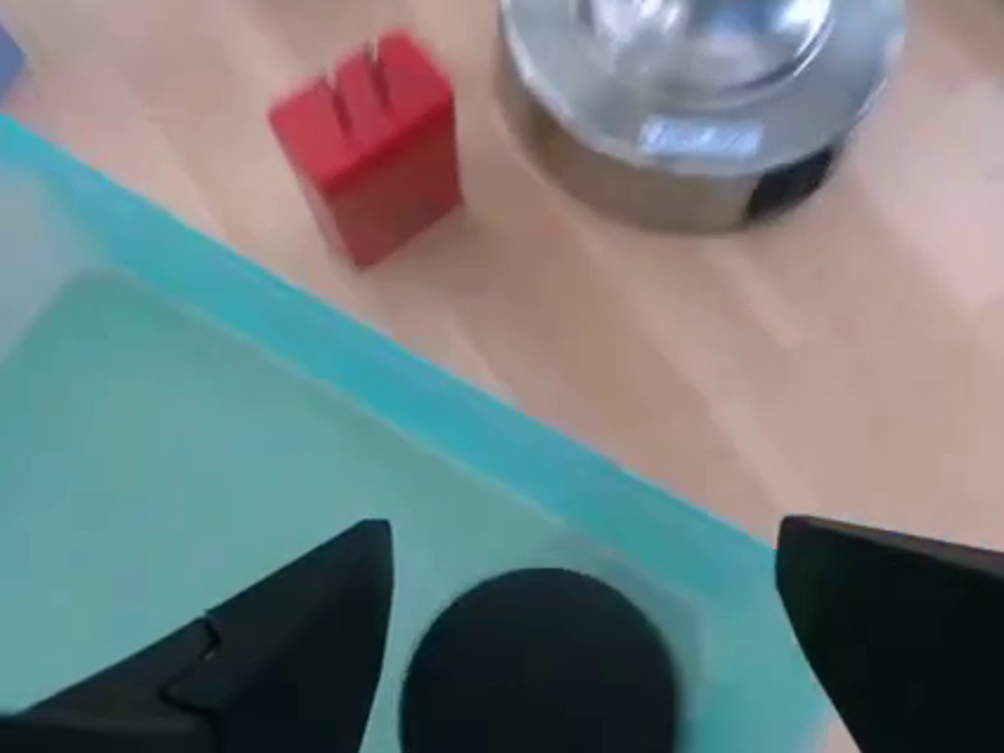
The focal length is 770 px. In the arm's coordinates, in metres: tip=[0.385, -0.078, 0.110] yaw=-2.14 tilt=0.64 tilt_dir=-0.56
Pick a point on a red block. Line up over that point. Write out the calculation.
Red block: pixel (370, 143)
Where the gripper would land: (586, 570)
Offset right in the image ≈ -0.052 m
Offset up in the image ≈ 0.115 m
Image right, in the arm's axes = (cos(yaw), sin(yaw)) = (cos(-2.14), sin(-2.14)) = (-0.539, -0.842)
Image up, in the arm's axes = (-sin(yaw), cos(yaw)) = (0.842, -0.539)
Move = offset right · image right + offset up · image up = -0.052 · (-0.539, -0.842) + 0.115 · (0.842, -0.539) = (0.125, -0.018) m
Goal = tip + move = (0.385, -0.078) + (0.125, -0.018) = (0.510, -0.096) m
Length of the move = √(0.125² + (-0.018)²) = 0.126 m
Lined up to begin with (within 0.02 m)? 0.126 ≥ 0.02, so no
